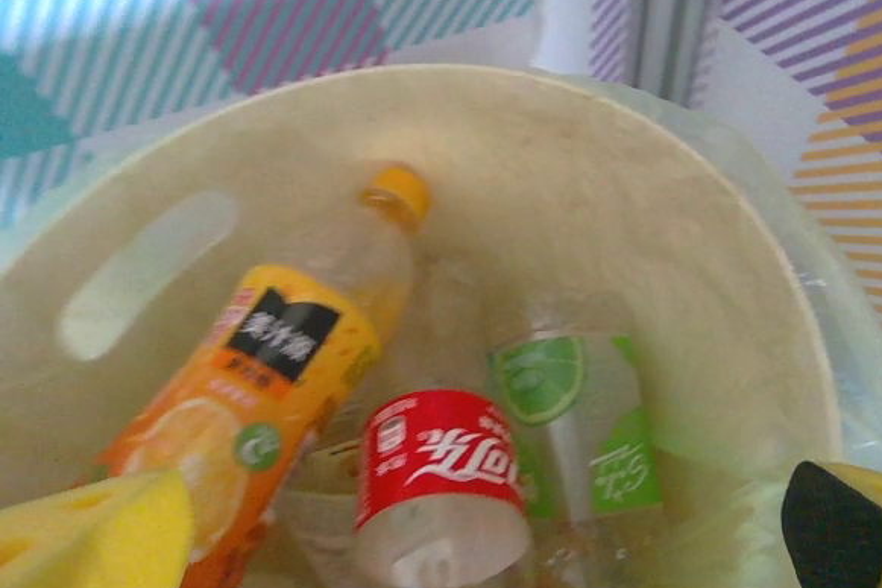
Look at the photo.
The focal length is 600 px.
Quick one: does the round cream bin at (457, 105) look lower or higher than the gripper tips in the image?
higher

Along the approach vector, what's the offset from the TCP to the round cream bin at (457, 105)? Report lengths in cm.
19.1 cm

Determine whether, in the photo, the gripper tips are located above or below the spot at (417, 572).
above

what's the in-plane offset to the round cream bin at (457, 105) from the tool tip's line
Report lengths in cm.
1.1 cm left, 2.4 cm up

